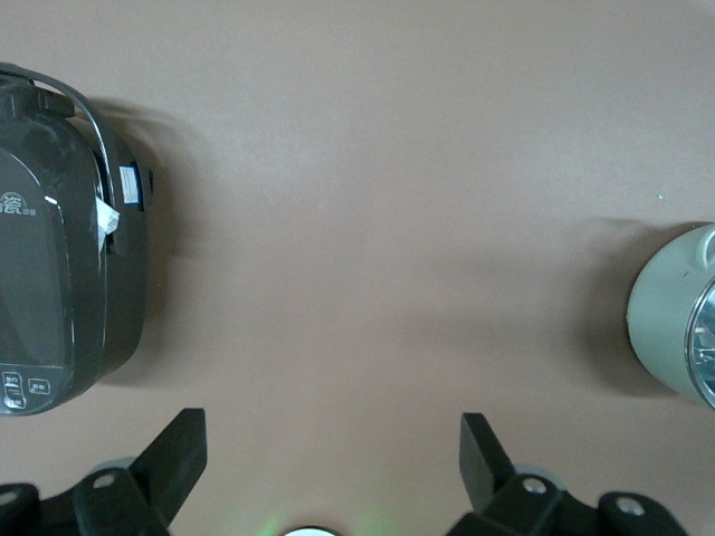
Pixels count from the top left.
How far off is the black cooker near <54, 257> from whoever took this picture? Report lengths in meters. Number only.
0.433
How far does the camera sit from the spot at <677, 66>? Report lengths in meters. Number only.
0.571
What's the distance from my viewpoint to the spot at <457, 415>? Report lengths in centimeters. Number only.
66.4
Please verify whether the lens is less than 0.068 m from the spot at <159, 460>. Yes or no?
No
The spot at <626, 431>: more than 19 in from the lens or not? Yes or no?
Yes
